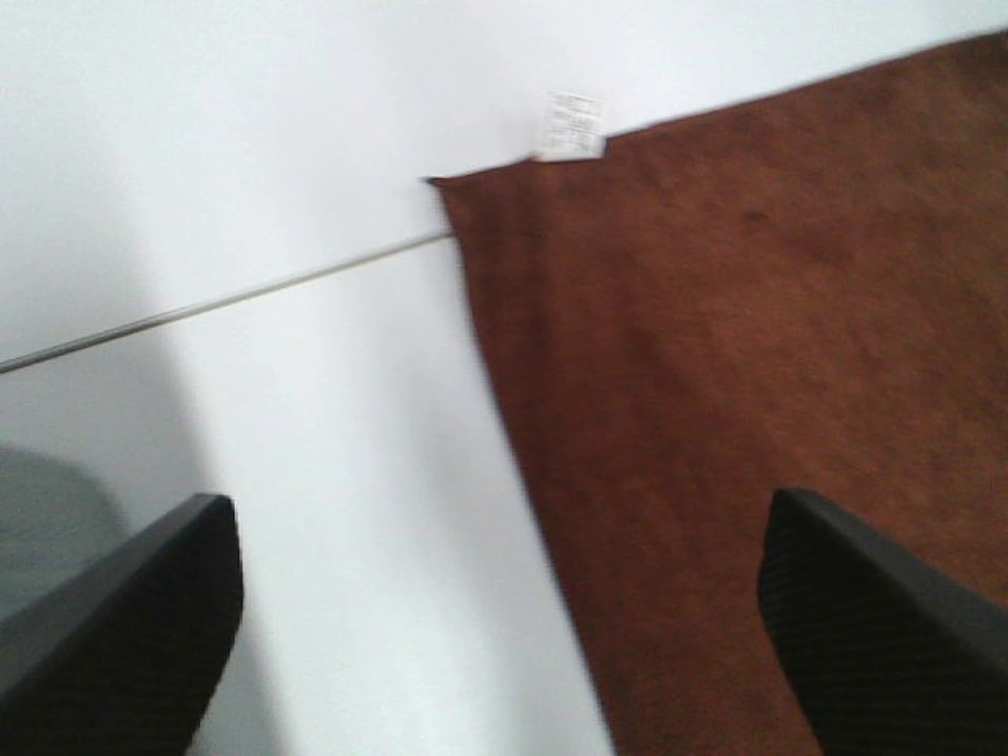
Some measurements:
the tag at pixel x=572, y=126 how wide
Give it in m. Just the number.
0.028
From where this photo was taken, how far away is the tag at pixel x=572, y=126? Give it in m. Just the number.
0.361
